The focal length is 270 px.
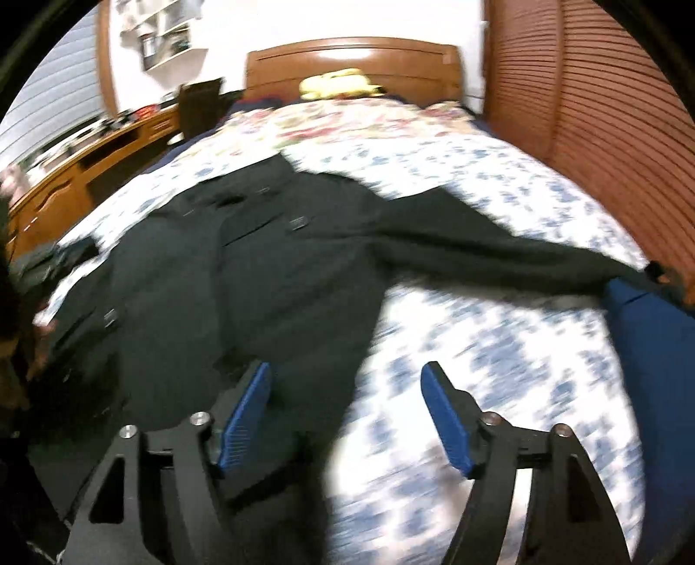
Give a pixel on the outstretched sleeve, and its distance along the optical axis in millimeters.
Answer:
[499, 257], 255 millimeters

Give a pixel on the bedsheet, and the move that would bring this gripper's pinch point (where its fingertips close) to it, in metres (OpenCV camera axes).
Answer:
(499, 349), offset (0.135, 0.008, 0.080)

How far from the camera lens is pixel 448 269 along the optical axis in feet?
0.86

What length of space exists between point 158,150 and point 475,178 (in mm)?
1840

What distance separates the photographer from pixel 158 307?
9.79 inches

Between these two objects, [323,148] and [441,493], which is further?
[323,148]

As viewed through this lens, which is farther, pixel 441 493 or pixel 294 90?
pixel 294 90

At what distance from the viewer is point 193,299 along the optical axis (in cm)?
25.7

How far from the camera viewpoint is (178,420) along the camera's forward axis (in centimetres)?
15.8

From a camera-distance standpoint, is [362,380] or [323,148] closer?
[362,380]

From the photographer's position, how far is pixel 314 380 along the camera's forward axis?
0.19m

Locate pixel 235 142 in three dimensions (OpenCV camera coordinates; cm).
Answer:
(-41.3, -57.7, 80.9)

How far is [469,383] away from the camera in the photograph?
0.631 ft

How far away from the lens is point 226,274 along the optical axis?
0.28 m

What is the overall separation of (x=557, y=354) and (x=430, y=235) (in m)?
0.18

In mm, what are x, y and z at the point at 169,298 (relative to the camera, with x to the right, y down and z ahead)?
(-203, 0, 259)

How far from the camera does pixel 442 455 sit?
152 millimetres

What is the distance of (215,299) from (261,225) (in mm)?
145

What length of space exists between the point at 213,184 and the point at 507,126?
122.1 centimetres
